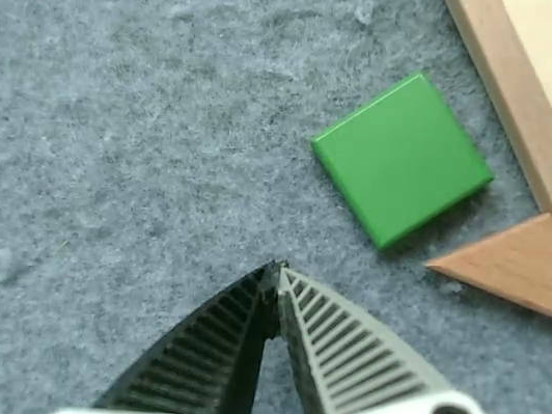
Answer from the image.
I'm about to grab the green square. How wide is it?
For the green square, the width is 3.5 centimeters.
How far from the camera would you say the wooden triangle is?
In this image, the depth of the wooden triangle is roughly 11.7 centimeters.
